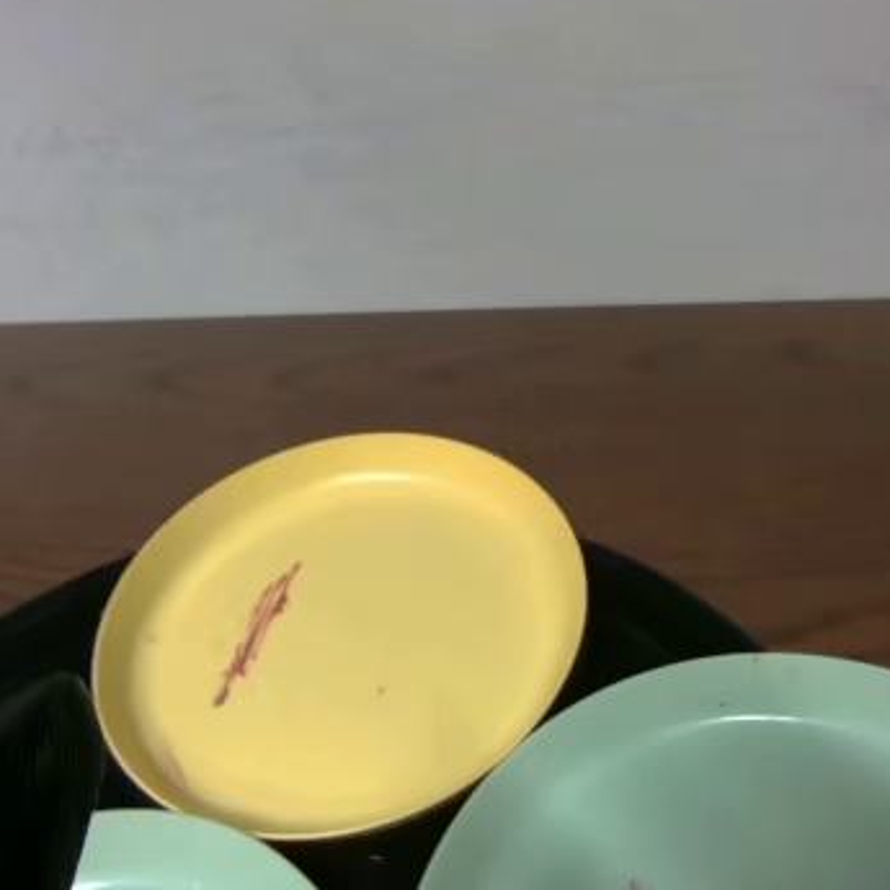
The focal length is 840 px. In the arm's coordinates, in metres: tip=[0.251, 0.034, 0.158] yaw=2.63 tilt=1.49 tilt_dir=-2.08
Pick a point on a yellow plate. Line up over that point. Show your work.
Yellow plate: pixel (352, 620)
Where the gripper would land: below the image
Offset right in the image ~ -0.068 m
Offset up in the image ~ 0.193 m
Image right, in the arm's axes = (cos(yaw), sin(yaw)) = (cos(2.63), sin(2.63)) = (-0.872, 0.490)
Image up, in the arm's axes = (-sin(yaw), cos(yaw)) = (-0.490, -0.872)
Move = offset right * image right + offset up * image up = -0.068 * (-0.872, 0.490) + 0.193 * (-0.490, -0.872) = (-0.035, -0.202) m
Goal = tip + move = (0.251, 0.034) + (-0.035, -0.202) = (0.216, -0.168) m
Length of the move = sqrt((-0.035)**2 + (-0.202)**2) = 0.205 m
Already lined up (within 0.02 m)? 0.205 >= 0.02, so no
